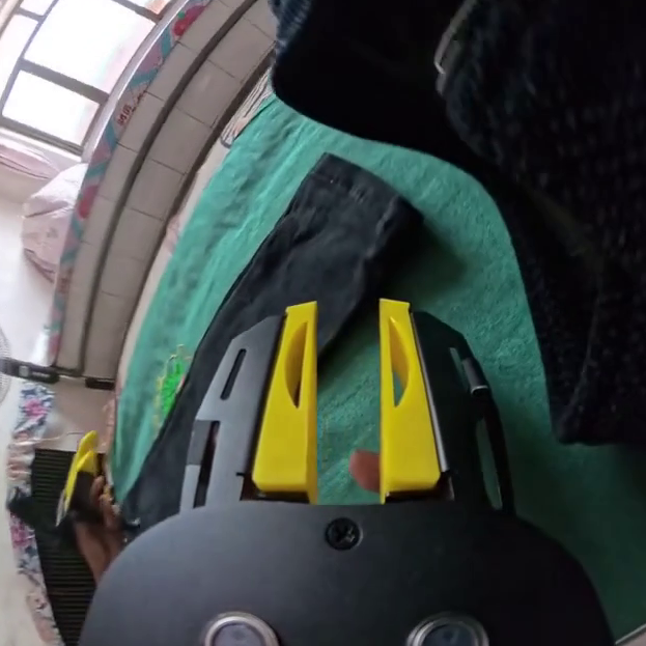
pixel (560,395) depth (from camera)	9.6 centimeters
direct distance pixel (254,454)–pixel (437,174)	22.5 centimeters
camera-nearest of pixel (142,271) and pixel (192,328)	Pixel (192,328)
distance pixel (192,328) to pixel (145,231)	110.6 centimeters
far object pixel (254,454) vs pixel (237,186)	Pixel (237,186)
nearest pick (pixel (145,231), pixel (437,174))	Pixel (437,174)
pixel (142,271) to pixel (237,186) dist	120.6 centimeters
